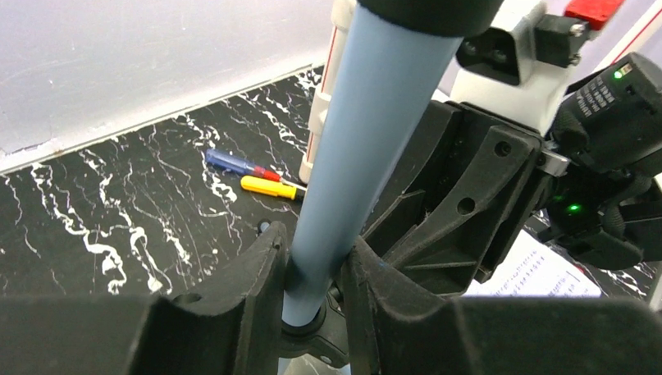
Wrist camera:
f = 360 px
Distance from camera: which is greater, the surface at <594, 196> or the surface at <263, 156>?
In terms of distance to the camera, between the surface at <594, 196> and the surface at <263, 156> the larger belongs to the surface at <263, 156>.
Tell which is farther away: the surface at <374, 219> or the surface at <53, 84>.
Ranking the surface at <374, 219> and the surface at <53, 84> by depth, the farther comes out as the surface at <53, 84>.
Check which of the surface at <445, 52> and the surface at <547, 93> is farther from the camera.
Seen from the camera, of the surface at <445, 52> and the surface at <547, 93> the further one is the surface at <547, 93>.
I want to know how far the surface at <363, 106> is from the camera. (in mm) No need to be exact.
The distance from the camera to the surface at <363, 106> is 74 millimeters.
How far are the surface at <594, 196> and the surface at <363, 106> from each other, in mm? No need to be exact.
Measured point to point, the surface at <594, 196> and the surface at <363, 106> are 245 millimeters apart.
